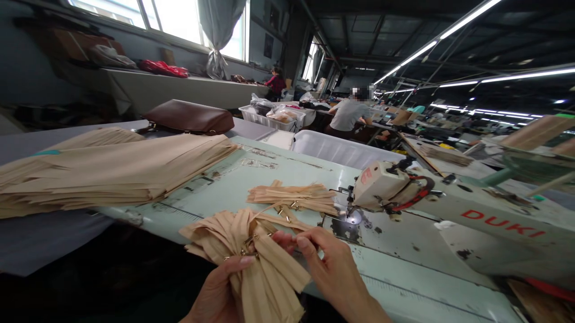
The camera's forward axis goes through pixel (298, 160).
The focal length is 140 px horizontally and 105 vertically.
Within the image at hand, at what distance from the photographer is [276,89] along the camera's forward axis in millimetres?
3799

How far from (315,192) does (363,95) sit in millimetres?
1801

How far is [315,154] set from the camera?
1.29 meters

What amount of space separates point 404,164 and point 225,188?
1.390 feet

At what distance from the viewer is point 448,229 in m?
0.39

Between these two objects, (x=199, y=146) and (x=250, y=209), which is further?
(x=199, y=146)

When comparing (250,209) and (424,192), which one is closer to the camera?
(424,192)

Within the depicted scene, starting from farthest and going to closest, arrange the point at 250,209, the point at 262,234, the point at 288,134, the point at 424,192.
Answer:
1. the point at 288,134
2. the point at 250,209
3. the point at 262,234
4. the point at 424,192

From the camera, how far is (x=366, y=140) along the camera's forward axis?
2418mm

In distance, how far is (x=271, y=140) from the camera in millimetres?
815

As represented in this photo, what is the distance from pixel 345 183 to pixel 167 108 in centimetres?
88.4

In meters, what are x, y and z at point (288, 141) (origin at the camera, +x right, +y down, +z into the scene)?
(-0.058, -0.149, 0.834)

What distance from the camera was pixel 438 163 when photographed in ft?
3.67

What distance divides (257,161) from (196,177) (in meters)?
0.19

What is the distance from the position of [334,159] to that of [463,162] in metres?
1.02

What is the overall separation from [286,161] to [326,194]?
23.2cm

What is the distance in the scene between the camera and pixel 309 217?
0.35m

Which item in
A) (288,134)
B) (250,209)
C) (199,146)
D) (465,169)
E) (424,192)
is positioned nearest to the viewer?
(424,192)

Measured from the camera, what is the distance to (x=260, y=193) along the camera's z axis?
36.0cm

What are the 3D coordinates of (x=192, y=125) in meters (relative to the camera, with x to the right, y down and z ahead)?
(-0.471, -0.208, 0.622)

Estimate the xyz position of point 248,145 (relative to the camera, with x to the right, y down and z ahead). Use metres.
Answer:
(-0.223, -0.092, 0.628)

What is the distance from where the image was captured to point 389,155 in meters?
1.23
